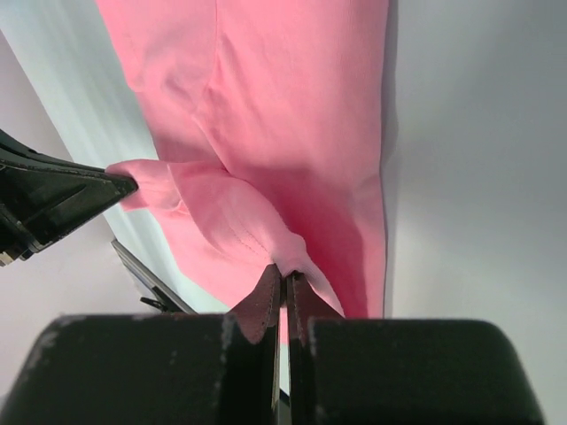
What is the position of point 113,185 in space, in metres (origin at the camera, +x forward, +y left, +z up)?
(0.277, 0.136, 0.016)

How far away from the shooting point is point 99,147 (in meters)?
0.47

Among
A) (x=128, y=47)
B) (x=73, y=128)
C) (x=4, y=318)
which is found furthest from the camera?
(x=4, y=318)

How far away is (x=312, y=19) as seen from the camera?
127 mm

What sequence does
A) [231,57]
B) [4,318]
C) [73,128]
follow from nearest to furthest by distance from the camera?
[231,57], [73,128], [4,318]

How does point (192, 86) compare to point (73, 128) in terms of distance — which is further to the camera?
point (73, 128)

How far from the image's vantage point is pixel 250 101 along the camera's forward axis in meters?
0.18

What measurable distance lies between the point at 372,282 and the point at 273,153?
0.300ft

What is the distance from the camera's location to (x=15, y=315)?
0.73m

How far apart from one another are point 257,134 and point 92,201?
0.557 feet

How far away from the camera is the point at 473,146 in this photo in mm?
118

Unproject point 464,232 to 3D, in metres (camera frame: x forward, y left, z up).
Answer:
(0.139, -0.079, -0.012)

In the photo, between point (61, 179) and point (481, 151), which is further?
point (61, 179)

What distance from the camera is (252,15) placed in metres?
0.15

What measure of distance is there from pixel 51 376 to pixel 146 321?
11 millimetres

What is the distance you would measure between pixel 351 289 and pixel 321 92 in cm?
11.4

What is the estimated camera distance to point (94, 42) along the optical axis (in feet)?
0.99

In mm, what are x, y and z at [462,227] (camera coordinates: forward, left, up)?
(138, -78, -10)

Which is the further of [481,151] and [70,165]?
[70,165]

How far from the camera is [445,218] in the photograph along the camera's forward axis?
0.466 ft

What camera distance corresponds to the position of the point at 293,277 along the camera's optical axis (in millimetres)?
136

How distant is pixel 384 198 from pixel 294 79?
0.07 meters

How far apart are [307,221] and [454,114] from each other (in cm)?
9.6
